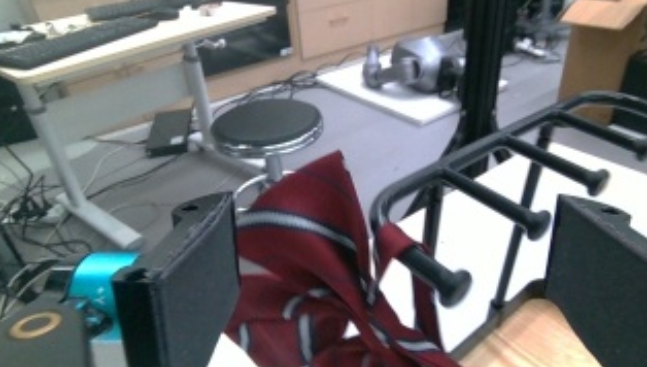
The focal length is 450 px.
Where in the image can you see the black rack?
(530,159)

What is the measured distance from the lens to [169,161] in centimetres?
203.6

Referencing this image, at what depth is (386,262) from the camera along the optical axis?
155mm

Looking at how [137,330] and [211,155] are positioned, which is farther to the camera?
[211,155]

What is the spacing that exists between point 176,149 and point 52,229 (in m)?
0.634

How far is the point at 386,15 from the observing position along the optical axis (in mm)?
3134

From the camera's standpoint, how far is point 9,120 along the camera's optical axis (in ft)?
7.382

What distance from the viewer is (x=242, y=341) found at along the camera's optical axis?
0.728ft

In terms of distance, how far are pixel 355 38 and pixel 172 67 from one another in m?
1.603

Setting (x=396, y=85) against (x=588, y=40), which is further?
(x=396, y=85)

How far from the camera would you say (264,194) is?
0.174m

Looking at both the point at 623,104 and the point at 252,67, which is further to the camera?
the point at 252,67

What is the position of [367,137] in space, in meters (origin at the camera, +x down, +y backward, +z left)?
(-0.218, -2.120, -0.212)

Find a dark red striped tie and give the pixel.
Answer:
(345,302)

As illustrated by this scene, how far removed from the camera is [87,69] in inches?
44.65

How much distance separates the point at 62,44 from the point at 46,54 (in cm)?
9.1

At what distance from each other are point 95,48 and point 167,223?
649 mm

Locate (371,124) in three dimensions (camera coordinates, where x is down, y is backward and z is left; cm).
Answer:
(-28.9, -221.8, -24.2)

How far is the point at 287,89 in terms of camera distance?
2728mm
